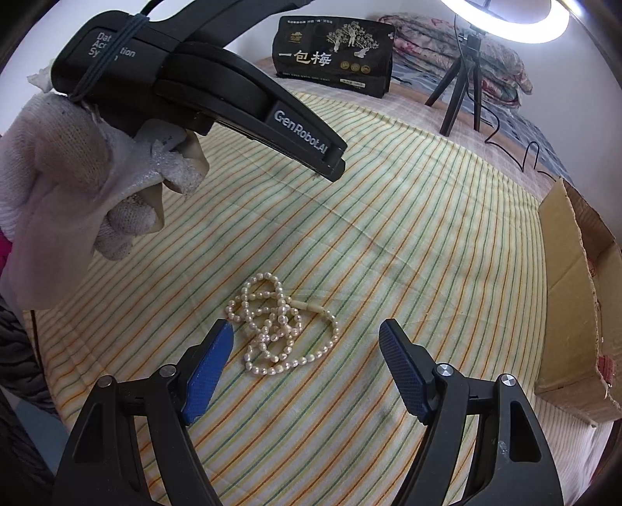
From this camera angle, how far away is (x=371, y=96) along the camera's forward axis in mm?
352

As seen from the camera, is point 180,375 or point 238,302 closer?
point 180,375

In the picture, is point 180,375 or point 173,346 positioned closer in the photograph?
point 180,375

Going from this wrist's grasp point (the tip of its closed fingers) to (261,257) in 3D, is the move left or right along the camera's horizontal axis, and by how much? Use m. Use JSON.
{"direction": "left", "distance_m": 0.029}

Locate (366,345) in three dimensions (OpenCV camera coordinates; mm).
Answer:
(33, 47, 122)

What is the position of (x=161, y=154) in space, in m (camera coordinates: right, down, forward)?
(-0.061, -0.044, 0.081)

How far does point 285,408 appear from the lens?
0.103m

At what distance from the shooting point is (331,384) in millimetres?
111

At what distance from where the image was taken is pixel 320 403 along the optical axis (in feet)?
0.346

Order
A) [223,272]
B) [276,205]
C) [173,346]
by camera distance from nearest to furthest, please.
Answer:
[173,346], [223,272], [276,205]

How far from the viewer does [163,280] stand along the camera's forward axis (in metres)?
0.140

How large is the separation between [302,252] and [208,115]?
10.5cm

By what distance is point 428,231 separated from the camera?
0.167m

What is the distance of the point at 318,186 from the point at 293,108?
118 mm

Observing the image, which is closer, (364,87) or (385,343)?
(385,343)

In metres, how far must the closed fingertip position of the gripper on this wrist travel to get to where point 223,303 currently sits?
0.051

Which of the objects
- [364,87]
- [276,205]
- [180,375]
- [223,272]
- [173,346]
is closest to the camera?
[180,375]

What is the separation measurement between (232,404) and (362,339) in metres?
0.078

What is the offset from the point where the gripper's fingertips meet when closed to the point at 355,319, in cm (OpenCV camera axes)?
(2.7, -0.2, 0.1)

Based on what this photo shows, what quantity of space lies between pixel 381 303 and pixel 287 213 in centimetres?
9.1

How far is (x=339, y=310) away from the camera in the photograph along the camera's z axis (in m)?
0.133

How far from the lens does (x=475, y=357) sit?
0.114m

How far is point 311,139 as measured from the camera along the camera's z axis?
8.7cm

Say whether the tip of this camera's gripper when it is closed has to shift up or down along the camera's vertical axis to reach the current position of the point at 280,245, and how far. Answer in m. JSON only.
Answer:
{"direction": "up", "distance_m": 0.045}

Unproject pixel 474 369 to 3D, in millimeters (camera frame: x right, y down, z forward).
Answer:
(104, 68, 109)

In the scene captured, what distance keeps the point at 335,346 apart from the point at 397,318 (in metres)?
0.041

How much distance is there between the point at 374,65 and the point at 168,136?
1.328 feet
